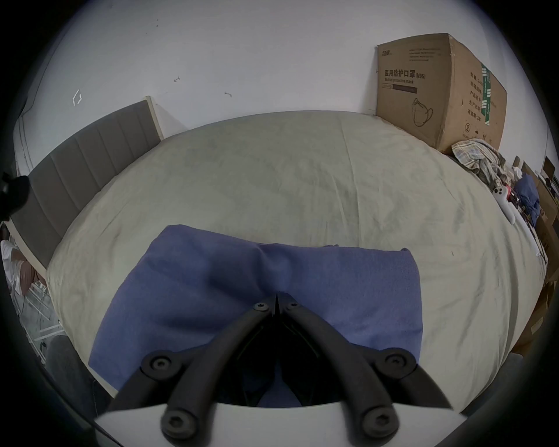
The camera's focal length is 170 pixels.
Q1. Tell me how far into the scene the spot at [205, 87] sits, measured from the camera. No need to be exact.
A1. 0.73 m.

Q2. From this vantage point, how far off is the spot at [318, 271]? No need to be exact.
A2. 0.12 m.

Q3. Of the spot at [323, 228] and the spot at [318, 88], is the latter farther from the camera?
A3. Yes.

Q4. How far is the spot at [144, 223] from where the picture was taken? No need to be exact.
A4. 0.22 m.

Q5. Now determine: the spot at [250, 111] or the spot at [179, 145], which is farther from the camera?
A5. The spot at [250, 111].

